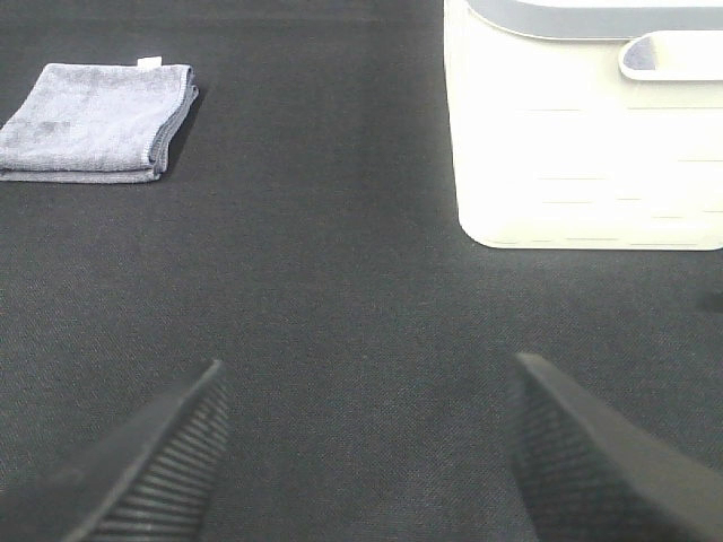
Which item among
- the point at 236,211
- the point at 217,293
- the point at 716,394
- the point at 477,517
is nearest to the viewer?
the point at 477,517

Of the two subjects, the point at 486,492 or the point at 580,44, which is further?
the point at 486,492

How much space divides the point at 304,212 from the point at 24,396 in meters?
0.247

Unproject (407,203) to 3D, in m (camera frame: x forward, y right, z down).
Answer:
(0.497, 0.040, -0.042)

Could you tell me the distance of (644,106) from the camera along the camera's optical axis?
0.329 m

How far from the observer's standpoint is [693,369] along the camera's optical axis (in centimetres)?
38.9

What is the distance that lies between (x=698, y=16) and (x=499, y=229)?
0.639 feet

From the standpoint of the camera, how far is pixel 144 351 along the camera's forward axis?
1.339 feet

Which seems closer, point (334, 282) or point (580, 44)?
point (580, 44)

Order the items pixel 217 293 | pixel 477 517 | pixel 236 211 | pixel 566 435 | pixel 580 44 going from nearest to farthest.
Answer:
pixel 566 435, pixel 580 44, pixel 477 517, pixel 217 293, pixel 236 211

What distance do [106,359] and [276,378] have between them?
0.123m

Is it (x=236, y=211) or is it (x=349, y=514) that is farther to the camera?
(x=236, y=211)

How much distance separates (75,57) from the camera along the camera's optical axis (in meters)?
0.658

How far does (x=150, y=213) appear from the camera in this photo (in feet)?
1.629

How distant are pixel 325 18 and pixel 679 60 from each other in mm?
488

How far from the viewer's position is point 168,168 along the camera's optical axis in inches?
20.99

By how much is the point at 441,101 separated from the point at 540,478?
0.527 m

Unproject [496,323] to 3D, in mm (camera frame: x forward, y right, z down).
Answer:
(416, 99, 53)

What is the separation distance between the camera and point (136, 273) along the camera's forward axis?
45.4cm

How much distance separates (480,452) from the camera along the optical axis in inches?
14.03

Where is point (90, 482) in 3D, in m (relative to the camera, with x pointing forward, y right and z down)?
(0.076, -0.036, 0.031)

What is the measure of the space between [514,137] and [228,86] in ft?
1.212

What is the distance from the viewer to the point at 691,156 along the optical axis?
0.361m
